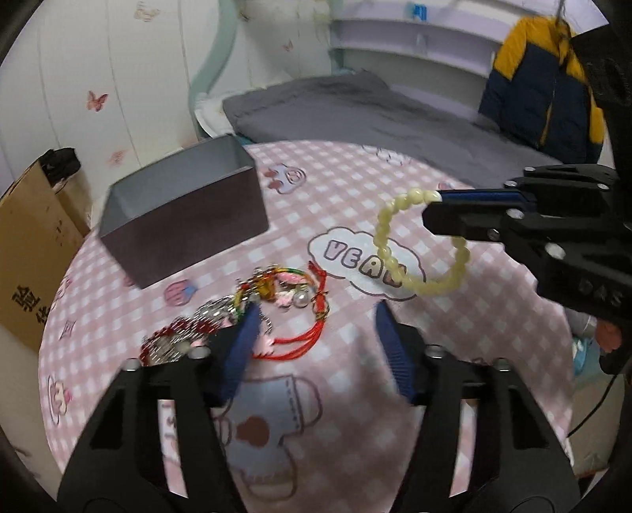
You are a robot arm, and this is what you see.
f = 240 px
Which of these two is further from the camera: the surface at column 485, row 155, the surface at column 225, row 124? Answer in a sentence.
Measured from the camera, the farther of the surface at column 485, row 155 and the surface at column 225, row 124 is the surface at column 225, row 124.
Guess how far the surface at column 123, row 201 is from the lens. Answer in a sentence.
The distance from the camera to the surface at column 123, row 201 is 19.5 cm.
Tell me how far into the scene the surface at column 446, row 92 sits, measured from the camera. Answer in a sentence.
The depth of the surface at column 446, row 92 is 113.6 cm.
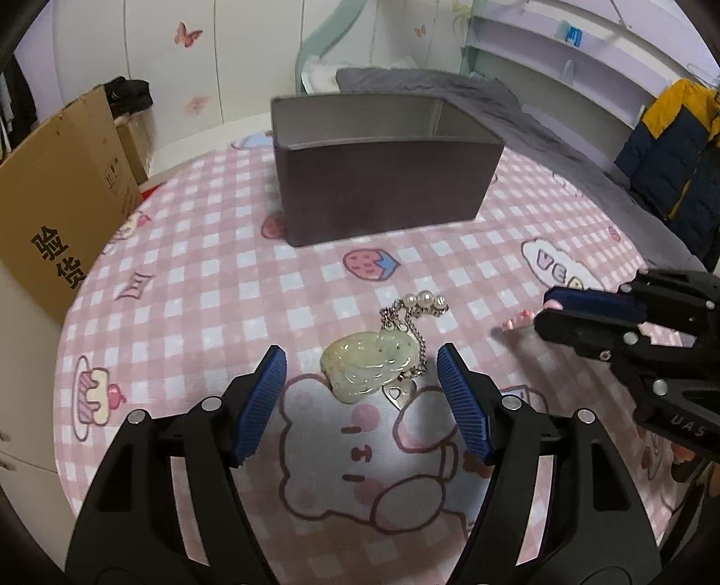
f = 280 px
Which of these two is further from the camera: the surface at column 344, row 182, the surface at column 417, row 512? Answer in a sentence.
Measured from the camera, the farther of the surface at column 344, row 182 and the surface at column 417, row 512 is the surface at column 344, row 182.
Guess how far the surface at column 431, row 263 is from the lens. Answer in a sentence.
The distance from the camera to the surface at column 431, row 263 is 16.7 cm.
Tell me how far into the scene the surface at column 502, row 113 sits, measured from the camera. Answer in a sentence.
The depth of the surface at column 502, row 113 is 101.0 cm.
